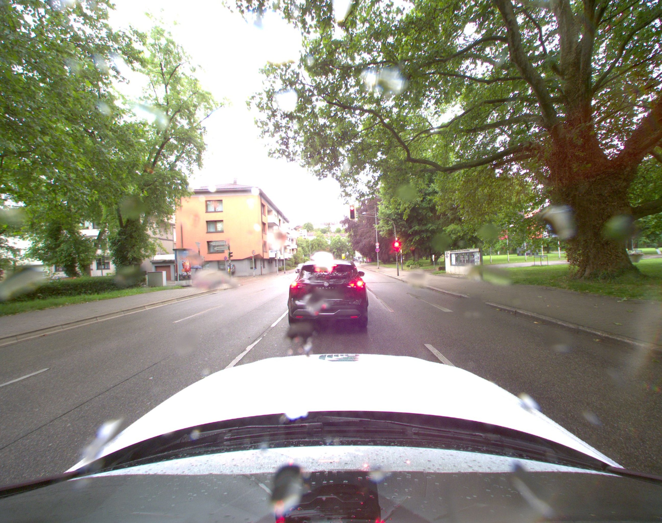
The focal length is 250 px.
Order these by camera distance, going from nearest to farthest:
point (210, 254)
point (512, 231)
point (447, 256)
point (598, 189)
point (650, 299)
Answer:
point (650, 299), point (598, 189), point (512, 231), point (447, 256), point (210, 254)

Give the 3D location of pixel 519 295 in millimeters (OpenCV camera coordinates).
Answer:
(6329, 1215, 8512)

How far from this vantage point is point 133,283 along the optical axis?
1768 cm

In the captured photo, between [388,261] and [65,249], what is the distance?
55.0 metres

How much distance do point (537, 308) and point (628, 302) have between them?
7.08 feet

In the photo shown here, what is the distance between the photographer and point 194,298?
13.1 meters

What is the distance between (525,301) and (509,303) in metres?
0.50

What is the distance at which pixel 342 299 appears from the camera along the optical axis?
5.27m

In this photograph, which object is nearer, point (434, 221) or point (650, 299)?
point (650, 299)

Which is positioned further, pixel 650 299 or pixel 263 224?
pixel 263 224

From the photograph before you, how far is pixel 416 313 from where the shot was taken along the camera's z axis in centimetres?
711

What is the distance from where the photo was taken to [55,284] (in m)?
12.8

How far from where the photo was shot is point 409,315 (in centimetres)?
690

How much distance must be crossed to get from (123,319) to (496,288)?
46.1 ft

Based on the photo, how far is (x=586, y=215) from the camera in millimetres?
9023

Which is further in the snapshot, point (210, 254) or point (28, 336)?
point (210, 254)

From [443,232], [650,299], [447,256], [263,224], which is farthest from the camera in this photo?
[263,224]

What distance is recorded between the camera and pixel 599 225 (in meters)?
9.14

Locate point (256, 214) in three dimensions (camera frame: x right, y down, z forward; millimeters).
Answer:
(-10833, -6215, 33957)

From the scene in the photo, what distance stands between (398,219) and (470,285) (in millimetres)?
21138

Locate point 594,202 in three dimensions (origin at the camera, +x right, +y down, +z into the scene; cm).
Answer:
(968, -211, 925)

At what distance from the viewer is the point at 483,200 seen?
17.1 meters

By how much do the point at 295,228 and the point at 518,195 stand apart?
59779mm
